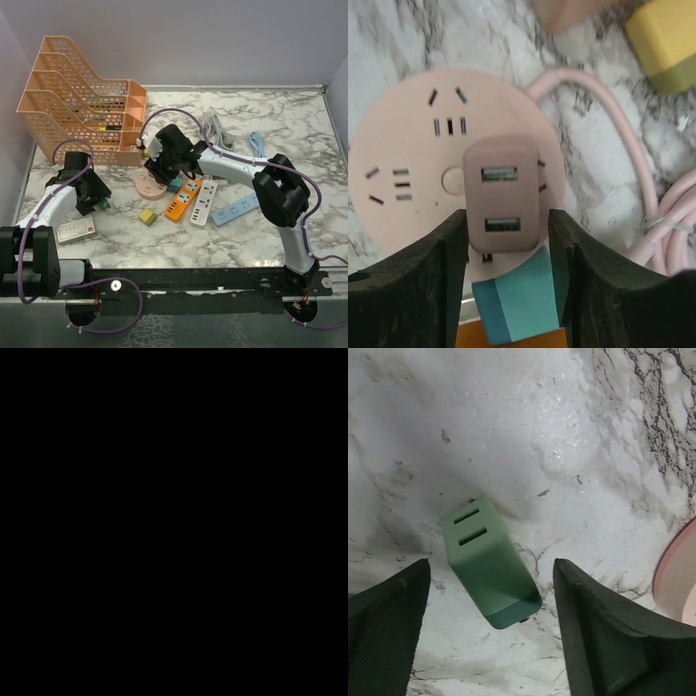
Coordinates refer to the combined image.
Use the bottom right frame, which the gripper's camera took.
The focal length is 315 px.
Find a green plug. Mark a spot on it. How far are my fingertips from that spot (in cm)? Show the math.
Where the fingertips would meet: pixel (491, 565), depth ≈ 14.9 cm
Green plug: pixel (486, 565), depth ≈ 12.1 cm
Forward = object depth - fingertip depth = 12.1 - 14.9 = -2.8 cm
Right of the fingertips ≈ 0.0 cm
Down from the fingertips ≈ -0.3 cm
Distance = sqrt(forward^2 + right^2 + down^2) = sqrt((-2.8)^2 + 0.0^2 + (-0.3)^2) = 2.8 cm
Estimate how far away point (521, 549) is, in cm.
17.3
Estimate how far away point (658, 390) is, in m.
0.146
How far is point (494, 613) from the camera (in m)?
0.134
